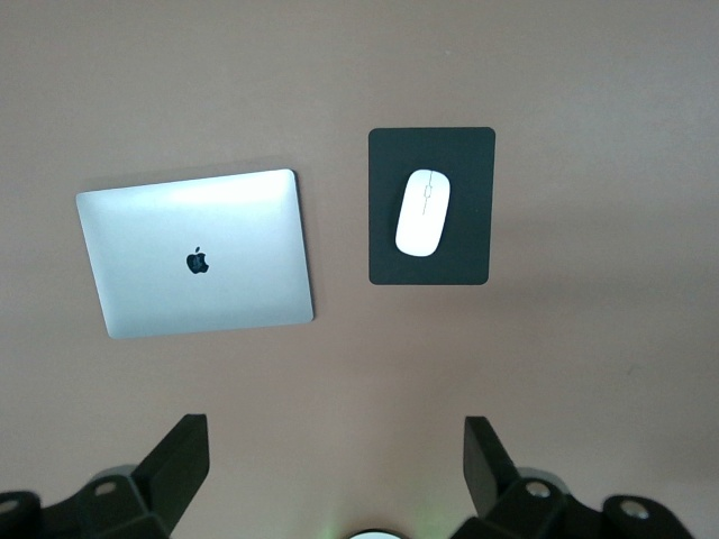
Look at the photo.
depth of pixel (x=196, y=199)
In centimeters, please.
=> That's 58.3 centimeters.
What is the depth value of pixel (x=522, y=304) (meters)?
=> Somewhere near 0.608 meters.
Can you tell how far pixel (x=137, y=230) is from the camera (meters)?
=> About 0.596 meters.
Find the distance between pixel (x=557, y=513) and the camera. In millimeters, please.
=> It's roughly 97 millimeters from the lens.
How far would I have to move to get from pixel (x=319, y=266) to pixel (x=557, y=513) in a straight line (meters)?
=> Best guess: 0.524 meters.
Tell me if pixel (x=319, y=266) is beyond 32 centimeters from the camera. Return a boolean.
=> true
